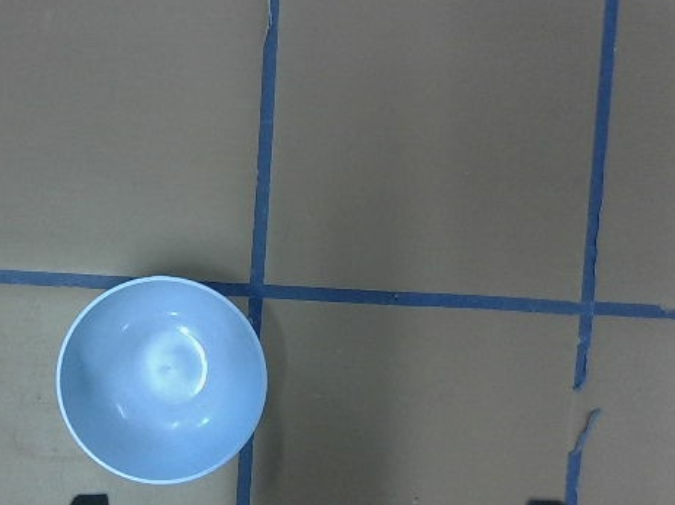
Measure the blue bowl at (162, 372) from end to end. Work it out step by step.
Real size ~ 13.8 cm
Edges: (57, 380), (266, 380)
Size in pixels = 266 - 57 = 209 px
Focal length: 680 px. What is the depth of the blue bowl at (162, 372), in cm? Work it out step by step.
Distance from the camera = focal length * real size / size in pixels = 680 * 13.8 / 209 = 44.9 cm
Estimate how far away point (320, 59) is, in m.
0.48
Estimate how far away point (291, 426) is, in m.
0.50
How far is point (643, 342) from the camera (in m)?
0.49
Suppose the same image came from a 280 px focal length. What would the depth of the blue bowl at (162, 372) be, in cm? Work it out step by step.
Distance from the camera = focal length * real size / size in pixels = 280 * 13.8 / 209 = 18.5 cm
